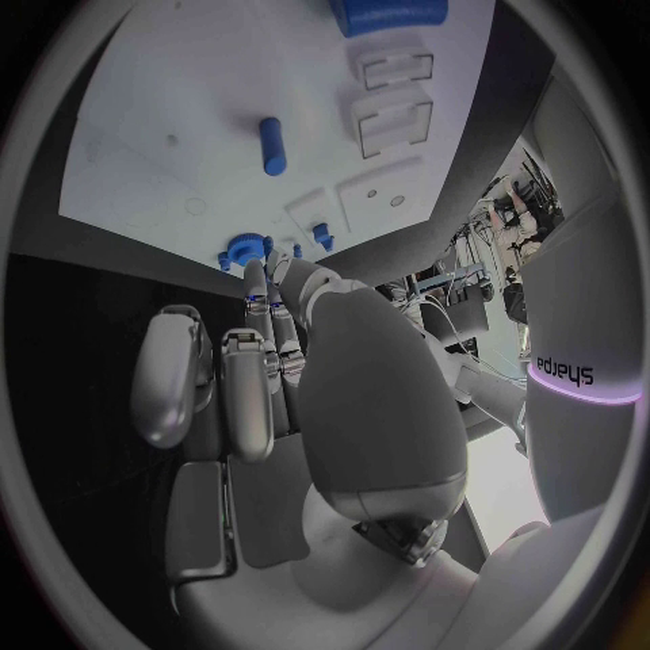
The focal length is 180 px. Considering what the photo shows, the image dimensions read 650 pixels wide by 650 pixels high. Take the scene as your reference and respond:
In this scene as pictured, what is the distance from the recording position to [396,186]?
0.199 meters

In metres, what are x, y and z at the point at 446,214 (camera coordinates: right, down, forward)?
(0.258, -0.180, 0.296)

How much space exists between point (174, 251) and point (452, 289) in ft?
5.447

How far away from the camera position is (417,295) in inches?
48.90

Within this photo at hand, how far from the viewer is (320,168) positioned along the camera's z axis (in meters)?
0.164

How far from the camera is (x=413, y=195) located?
226 mm

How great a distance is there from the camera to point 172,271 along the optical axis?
0.795ft

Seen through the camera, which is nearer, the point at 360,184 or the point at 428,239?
the point at 360,184

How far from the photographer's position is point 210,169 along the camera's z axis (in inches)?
4.85

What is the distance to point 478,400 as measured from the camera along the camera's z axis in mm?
403

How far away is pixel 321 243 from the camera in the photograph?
0.933 ft

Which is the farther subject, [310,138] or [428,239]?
[428,239]

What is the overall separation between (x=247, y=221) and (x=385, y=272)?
475 millimetres

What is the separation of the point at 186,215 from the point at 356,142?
0.625 ft

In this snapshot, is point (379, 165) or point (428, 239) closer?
point (379, 165)

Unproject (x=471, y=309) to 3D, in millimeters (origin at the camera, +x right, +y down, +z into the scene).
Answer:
(1220, -95, 1167)

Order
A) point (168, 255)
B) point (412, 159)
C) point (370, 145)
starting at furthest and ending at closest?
point (168, 255), point (412, 159), point (370, 145)

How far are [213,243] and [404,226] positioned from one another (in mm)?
330

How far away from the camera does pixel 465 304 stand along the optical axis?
119.6 cm

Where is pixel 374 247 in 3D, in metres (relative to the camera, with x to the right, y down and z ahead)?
(0.120, -0.137, 0.381)

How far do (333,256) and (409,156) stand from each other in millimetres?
232

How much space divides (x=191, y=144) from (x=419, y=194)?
11.19 inches

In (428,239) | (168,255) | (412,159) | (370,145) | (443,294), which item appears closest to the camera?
(370,145)
